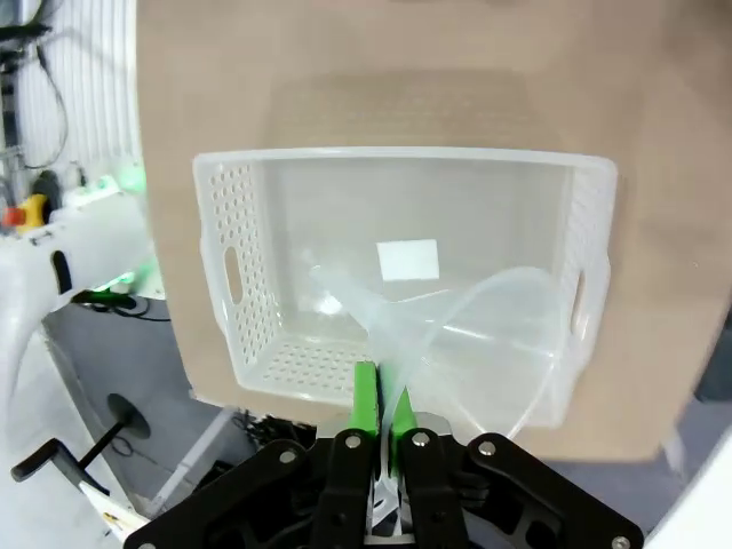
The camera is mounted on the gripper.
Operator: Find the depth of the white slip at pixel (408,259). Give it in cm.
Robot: 35 cm
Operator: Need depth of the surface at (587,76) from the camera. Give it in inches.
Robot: 10 in
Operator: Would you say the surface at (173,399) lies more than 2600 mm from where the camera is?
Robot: nope
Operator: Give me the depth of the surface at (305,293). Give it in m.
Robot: 0.40 m
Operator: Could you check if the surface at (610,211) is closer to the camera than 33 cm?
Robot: yep
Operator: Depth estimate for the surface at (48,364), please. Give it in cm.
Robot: 207 cm
